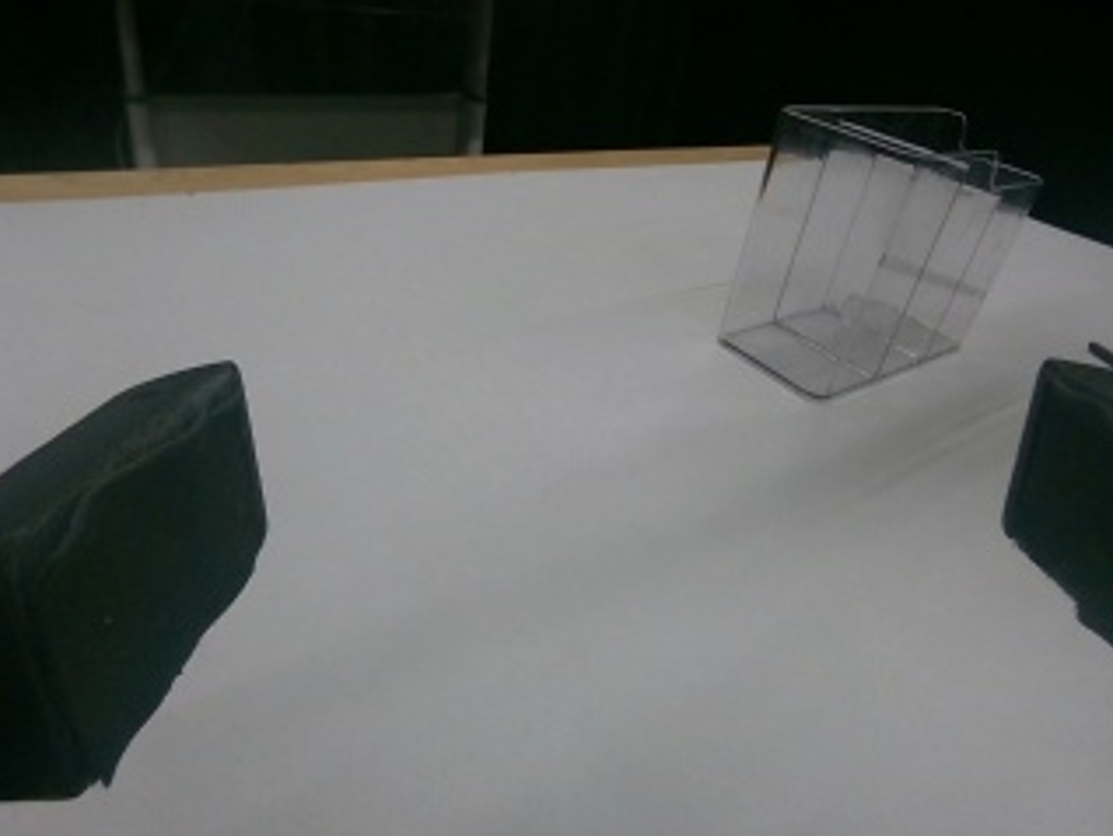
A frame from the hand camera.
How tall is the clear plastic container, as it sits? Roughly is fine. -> Approx. 10cm.
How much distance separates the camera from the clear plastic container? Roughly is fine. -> Approx. 29cm.
